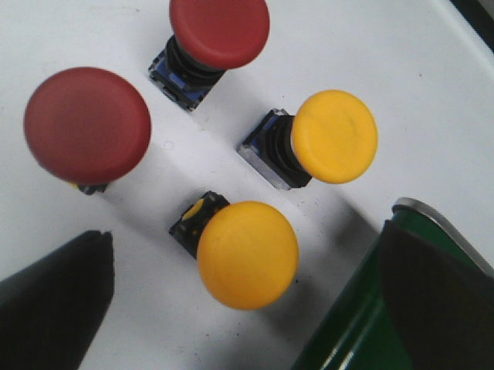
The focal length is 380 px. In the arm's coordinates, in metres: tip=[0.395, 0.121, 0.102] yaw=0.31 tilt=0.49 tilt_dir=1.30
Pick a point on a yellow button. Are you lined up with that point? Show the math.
Yellow button: at (248, 250)
Spot straight below the gripper: (229, 264)
Error right in the picture ≈ 0.007 m
Error up in the picture ≈ 0.004 m
Picture right, in the arm's axes = (cos(yaw), sin(yaw)) = (cos(0.31), sin(0.31)) = (0.952, 0.305)
Picture up, in the arm's axes = (-sin(yaw), cos(yaw)) = (-0.305, 0.952)
Move = error right * picture right + error up * picture up = 0.007 * (0.952, 0.305) + 0.004 * (-0.305, 0.952) = (0.005, 0.006) m
Goal = tip + move = (0.395, 0.121) + (0.005, 0.006) = (0.400, 0.127) m
Length of the move = sqrt(0.005^2 + 0.006^2) = 0.008 m
Lined up (within 0.02 m)? 0.008 < 0.02, so yes
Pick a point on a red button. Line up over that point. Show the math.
Red button: at (88, 119)
Spot straight below the gripper: (229, 264)
Error right in the picture ≈ -0.049 m
Error up in the picture ≈ 0.047 m
Picture right, in the arm's axes = (cos(yaw), sin(yaw)) = (cos(0.31), sin(0.31)) = (0.952, 0.305)
Picture up, in the arm's axes = (-sin(yaw), cos(yaw)) = (-0.305, 0.952)
Move = error right * picture right + error up * picture up = -0.049 * (0.952, 0.305) + 0.047 * (-0.305, 0.952) = (-0.061, 0.030) m
Goal = tip + move = (0.395, 0.121) + (-0.061, 0.030) = (0.334, 0.151) m
Length of the move = sqrt((-0.061)^2 + 0.030^2) = 0.068 m
Lined up before moving (within 0.02 m)? 0.068 >= 0.02, so no
